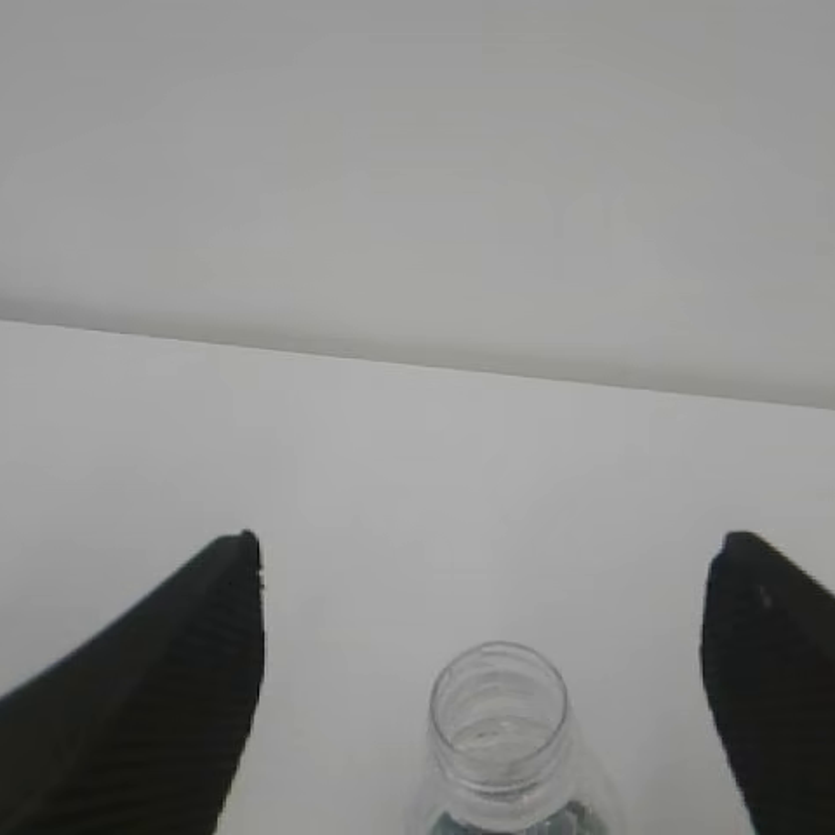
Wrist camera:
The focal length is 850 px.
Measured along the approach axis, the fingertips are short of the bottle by 0.029 m.
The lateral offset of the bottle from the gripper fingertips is 0.007 m to the right.
